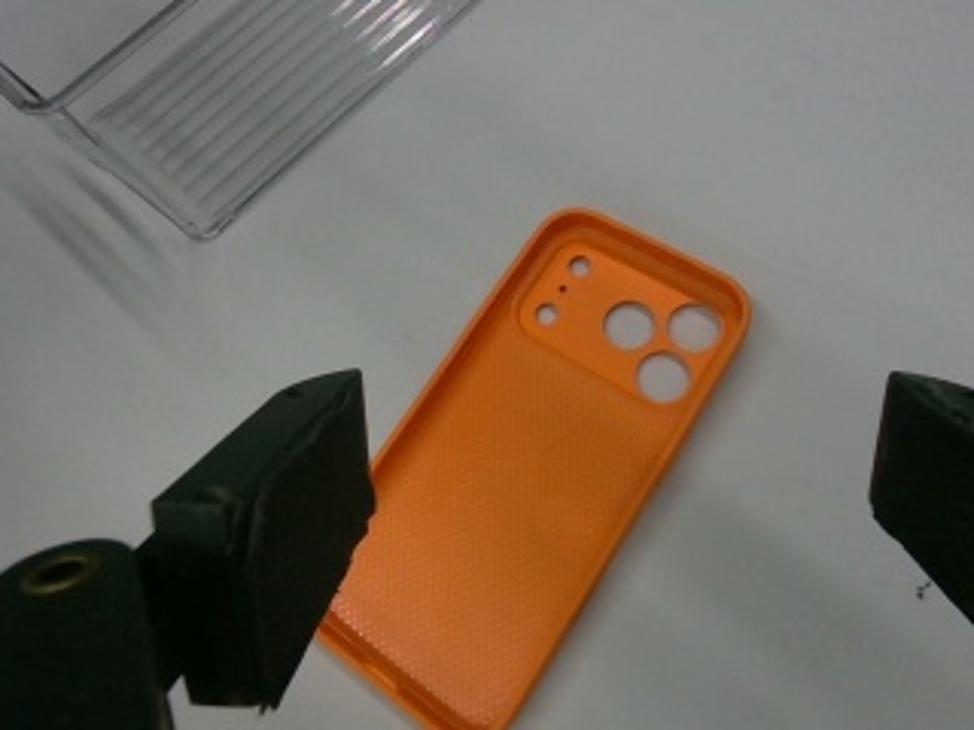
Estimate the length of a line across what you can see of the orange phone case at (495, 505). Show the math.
Actual span: about 15.4 cm
Endpoints: (384, 689), (656, 242)
Span in the image = sqrt((656 - 384)^2 + (689 - 242)^2) = 523 px
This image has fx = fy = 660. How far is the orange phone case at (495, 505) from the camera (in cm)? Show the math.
Distance = focal length * actual span / span in the image = 660 * 15.4 / 523 = 19.4 cm
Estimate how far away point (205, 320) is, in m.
0.236
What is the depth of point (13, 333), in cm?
24.4
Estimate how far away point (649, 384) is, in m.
0.207
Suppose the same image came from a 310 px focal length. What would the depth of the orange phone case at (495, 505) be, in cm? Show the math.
Distance = focal length * actual span / span in the image = 310 * 15.4 / 523 = 9.1 cm
